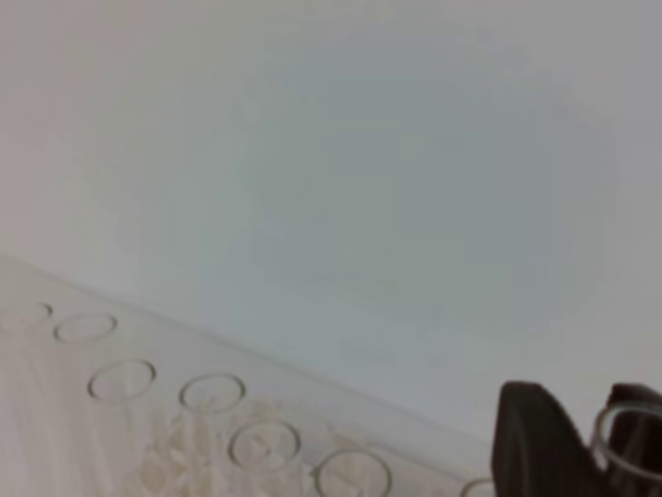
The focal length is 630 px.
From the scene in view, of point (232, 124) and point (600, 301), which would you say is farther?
point (232, 124)

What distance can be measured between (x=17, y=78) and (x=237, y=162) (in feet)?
0.603

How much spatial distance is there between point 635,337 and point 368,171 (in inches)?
6.19

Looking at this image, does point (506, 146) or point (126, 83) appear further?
point (126, 83)

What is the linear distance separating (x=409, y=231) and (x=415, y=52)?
93 mm

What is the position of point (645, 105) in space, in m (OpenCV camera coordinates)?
(0.136, -0.067, 0.264)

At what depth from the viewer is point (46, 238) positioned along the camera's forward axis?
0.500m

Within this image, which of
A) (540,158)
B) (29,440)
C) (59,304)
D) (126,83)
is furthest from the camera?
(59,304)

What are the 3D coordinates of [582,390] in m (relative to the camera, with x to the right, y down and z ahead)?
(0.137, 0.065, 0.331)

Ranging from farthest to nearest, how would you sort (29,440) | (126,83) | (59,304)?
(59,304), (126,83), (29,440)

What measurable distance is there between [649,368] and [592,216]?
81mm

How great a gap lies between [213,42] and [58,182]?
18.4cm

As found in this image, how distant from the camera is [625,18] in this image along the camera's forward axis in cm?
25.5

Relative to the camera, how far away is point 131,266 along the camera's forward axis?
468 mm

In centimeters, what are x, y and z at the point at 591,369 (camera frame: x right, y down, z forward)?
(13.8, 5.2, 32.3)

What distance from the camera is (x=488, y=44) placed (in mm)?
286

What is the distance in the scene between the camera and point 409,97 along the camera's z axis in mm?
318

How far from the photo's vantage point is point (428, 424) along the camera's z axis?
0.375 m

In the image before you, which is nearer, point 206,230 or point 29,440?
point 29,440

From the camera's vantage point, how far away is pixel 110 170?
0.439 metres

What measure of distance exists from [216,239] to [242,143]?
0.239 ft

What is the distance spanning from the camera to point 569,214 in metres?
0.298

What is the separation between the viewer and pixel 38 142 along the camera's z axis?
0.460 meters
